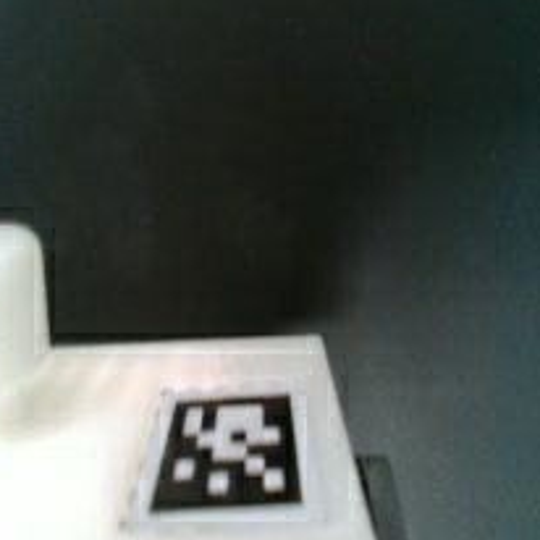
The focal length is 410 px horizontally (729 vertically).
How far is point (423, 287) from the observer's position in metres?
0.106

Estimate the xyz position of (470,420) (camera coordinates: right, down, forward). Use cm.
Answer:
(5.4, 2.3, 11.2)

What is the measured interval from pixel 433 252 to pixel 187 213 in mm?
61

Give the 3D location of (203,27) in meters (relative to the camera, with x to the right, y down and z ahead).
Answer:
(-0.015, -0.031, 0.093)

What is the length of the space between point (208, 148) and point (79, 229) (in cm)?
3.2

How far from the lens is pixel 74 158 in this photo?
96mm

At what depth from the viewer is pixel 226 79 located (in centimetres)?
9.5

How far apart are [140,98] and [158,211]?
0.015m

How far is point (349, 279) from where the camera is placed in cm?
10.4

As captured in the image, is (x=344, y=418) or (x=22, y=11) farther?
(x=344, y=418)

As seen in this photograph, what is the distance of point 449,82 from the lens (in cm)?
9.8

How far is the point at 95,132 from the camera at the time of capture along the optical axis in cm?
9.5

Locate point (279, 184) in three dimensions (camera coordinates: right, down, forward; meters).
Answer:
(0.002, -0.012, 0.099)

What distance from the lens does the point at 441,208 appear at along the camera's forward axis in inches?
4.04

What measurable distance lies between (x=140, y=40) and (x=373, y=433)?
8.0 centimetres

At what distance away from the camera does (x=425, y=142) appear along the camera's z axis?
0.327ft

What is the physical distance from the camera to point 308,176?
99 millimetres

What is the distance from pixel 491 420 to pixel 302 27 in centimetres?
7.8

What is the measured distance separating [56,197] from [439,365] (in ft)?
0.322
